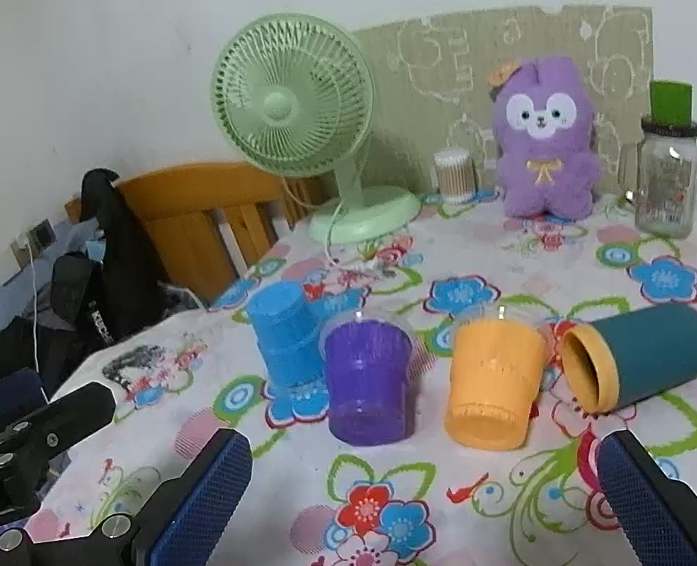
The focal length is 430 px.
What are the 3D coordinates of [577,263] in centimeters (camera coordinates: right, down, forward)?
(24.2, -2.4, 41.6)

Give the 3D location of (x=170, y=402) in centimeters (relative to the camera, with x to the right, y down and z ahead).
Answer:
(-18.8, 11.8, 40.9)

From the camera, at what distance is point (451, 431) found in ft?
0.858

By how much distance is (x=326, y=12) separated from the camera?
1.944ft

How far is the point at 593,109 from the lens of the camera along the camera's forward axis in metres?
0.498

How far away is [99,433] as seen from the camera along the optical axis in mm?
393

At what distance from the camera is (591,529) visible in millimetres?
190

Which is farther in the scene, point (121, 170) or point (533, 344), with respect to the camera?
point (121, 170)

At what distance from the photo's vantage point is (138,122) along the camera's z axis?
0.891m

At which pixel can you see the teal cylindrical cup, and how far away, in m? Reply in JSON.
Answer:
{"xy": [645, 359], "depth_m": 0.229}

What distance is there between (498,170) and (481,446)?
39.8cm

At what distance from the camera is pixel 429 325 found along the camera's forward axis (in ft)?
1.302

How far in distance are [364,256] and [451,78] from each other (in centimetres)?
29.7

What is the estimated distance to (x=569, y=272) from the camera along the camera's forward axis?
0.407m

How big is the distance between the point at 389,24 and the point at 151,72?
1.813 feet

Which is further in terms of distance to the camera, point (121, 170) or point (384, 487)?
point (121, 170)

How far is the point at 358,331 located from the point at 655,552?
25.3cm

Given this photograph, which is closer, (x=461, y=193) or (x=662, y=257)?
(x=662, y=257)
